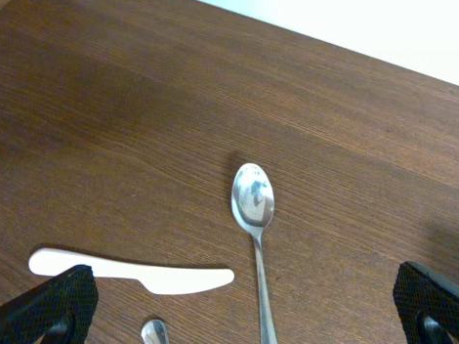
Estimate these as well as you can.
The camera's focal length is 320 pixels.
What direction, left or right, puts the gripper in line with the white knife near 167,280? Left
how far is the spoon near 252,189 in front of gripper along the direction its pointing Roughly 18.7 cm
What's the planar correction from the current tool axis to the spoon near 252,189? Right 0.4 cm, down 7.5 cm
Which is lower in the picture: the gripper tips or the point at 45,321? The point at 45,321
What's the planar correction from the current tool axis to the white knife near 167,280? Left 7.0 cm, down 13.7 cm
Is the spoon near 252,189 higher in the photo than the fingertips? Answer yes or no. Yes
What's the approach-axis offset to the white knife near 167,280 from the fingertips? Roughly 13.4 cm
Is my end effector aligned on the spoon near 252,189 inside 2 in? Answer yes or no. No
